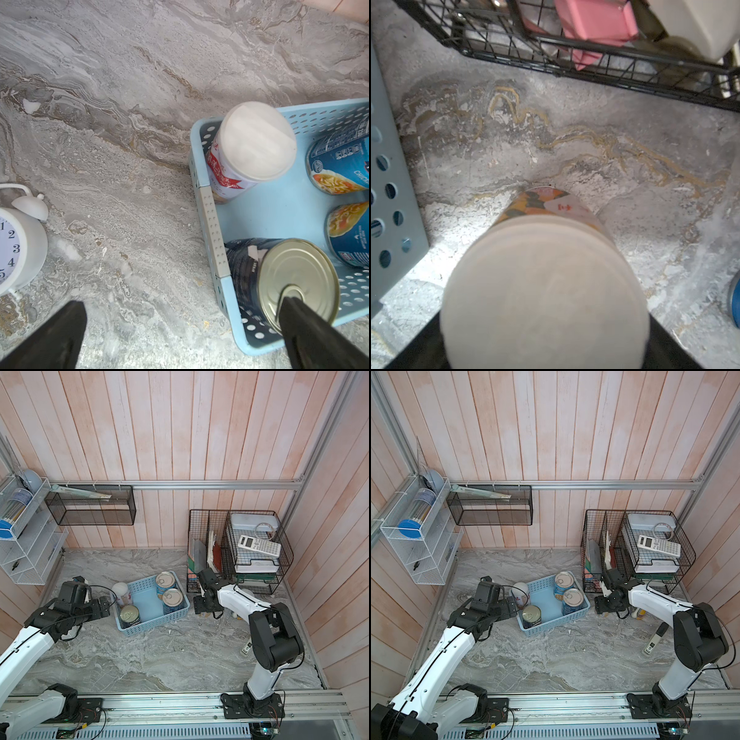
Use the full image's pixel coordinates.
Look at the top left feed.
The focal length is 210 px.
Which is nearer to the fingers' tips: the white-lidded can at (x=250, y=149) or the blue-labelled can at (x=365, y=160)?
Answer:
The white-lidded can.
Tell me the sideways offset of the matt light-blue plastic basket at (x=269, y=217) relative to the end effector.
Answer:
12 cm right.
